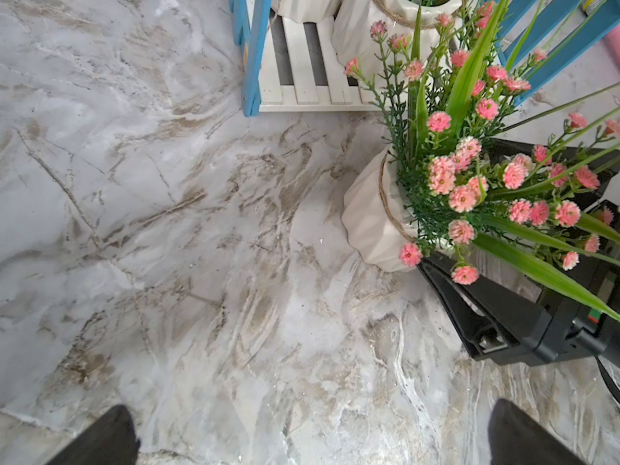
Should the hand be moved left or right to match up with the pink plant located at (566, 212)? Right.
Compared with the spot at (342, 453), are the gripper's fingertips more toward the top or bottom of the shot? Top.
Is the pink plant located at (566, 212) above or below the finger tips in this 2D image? Above.
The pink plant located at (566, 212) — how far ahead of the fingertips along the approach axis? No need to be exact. 4 inches.
